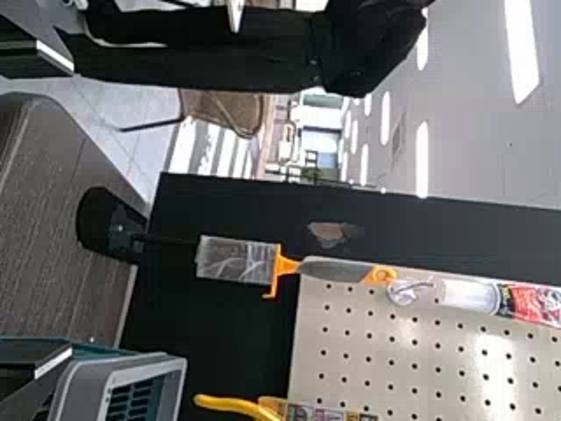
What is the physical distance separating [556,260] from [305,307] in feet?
1.181

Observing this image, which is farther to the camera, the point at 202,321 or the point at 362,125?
the point at 362,125

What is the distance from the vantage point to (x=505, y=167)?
251.3cm

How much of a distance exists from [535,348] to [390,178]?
3192mm

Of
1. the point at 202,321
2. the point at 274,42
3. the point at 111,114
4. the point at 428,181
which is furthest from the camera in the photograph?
the point at 428,181

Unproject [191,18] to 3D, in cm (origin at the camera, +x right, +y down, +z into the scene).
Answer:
(-26.8, -58.2, 112.3)

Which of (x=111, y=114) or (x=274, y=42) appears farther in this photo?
(x=111, y=114)

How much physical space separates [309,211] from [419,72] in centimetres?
349.6

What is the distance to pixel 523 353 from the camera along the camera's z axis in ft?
1.650

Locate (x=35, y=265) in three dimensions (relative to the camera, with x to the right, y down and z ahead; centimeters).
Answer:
(-23.9, 5.4, 35.2)

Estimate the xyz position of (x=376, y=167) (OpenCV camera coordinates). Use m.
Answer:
(0.933, -0.424, 3.815)

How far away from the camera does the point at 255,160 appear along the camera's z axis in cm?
387.6

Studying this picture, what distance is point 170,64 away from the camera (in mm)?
1153

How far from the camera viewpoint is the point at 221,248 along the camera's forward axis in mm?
443

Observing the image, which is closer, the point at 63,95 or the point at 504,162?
the point at 63,95

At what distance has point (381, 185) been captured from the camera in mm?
3648

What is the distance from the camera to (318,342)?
508mm

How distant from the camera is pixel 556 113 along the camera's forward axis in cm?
230.1

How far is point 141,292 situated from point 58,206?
0.216 m

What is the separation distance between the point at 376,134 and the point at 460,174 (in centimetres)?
128.6

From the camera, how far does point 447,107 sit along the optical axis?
10.312 feet

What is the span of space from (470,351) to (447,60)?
10.959 feet

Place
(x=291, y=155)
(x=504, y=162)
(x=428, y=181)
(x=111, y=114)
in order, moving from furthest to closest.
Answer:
(x=291, y=155)
(x=428, y=181)
(x=504, y=162)
(x=111, y=114)
